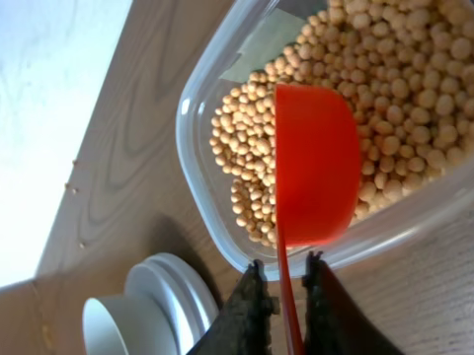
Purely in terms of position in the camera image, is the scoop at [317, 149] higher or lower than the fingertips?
higher
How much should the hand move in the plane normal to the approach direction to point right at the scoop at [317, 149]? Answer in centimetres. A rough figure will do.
right: 1 cm, then up: 3 cm
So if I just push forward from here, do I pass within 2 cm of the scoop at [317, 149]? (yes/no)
no
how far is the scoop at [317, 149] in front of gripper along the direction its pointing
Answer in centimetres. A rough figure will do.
about 3 cm
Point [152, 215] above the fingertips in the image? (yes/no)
yes
